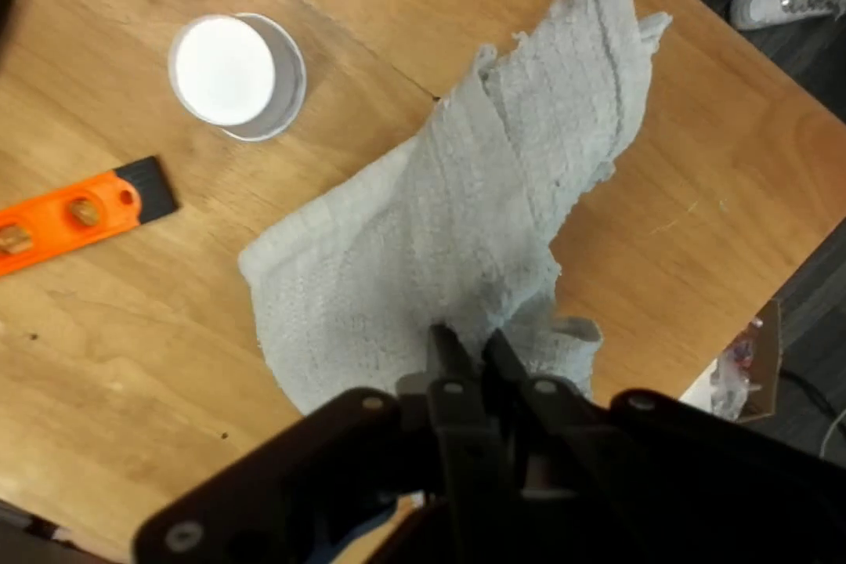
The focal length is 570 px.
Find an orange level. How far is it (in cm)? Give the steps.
Location: (97, 208)
Opposite edges: (5, 210), (25, 267)
Size in pixels = sqrt((25 - 5)^2 + (267 - 210)^2) = 60 px
True size: about 4.1 cm
Depth = focal length * true size / size in pixels = 570 * 4.1 / 60 = 39.0 cm
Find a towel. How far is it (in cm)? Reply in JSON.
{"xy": [407, 253], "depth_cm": 17.8}
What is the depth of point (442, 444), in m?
0.099
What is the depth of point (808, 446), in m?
1.665
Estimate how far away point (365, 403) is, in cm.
11.8
